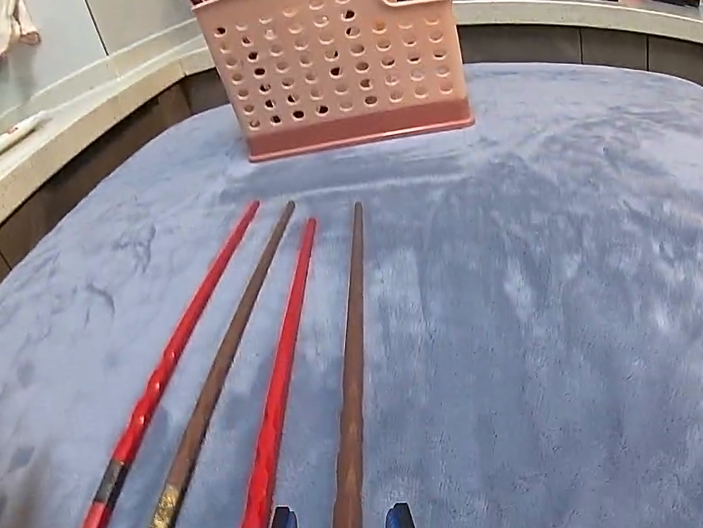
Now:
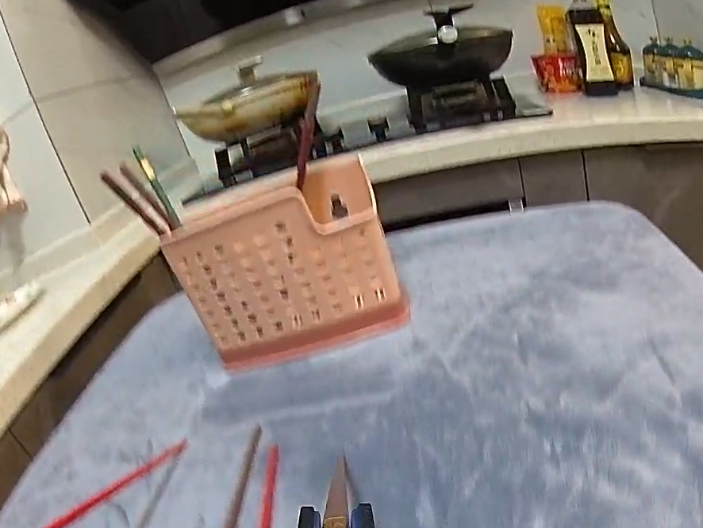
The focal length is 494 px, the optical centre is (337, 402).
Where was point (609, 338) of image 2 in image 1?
out of view
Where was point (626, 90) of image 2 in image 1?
[691, 5]
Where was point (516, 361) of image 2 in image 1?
[607, 168]
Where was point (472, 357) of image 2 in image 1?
[554, 157]
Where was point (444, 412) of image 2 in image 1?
[528, 197]
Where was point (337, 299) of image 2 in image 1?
[396, 86]
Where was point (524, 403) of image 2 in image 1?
[623, 203]
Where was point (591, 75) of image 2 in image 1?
out of view
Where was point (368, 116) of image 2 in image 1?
out of view
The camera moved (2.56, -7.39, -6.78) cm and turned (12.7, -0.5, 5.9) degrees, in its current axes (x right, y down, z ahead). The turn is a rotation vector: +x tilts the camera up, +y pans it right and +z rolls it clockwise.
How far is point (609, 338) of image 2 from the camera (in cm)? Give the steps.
Same point in image 1: out of view, so can't triangulate
Estimated depth ≈ 32.5 cm
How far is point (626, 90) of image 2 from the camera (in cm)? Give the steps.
Same point in image 1: (691, 5)
Lens distortion: too large to triangulate
Estimated depth ≈ 86.5 cm
